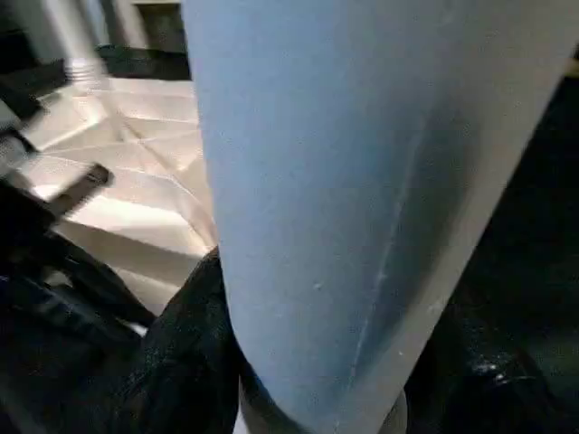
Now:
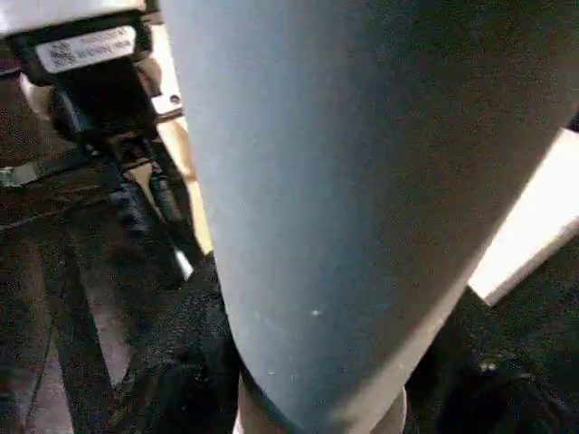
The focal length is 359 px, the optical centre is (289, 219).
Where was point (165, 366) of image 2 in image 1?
on the gripper
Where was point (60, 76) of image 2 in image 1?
out of view
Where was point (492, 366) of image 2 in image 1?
on the gripper
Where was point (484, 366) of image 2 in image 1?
on the gripper
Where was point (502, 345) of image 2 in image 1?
on the gripper
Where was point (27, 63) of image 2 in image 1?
out of view
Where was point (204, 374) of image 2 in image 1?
on the gripper
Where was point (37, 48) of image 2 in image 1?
out of view
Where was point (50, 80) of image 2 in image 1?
out of view
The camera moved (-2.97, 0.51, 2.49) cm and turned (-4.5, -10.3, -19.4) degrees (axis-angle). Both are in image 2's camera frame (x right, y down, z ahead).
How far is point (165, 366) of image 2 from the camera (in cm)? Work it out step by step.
Match in image 1: it moves with the camera, so can't triangulate
Depth by eye ≈ 6.6 cm
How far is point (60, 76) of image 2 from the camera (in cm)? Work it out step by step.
Match in image 1: out of view, so can't triangulate
Depth by eye ≈ 15.4 cm
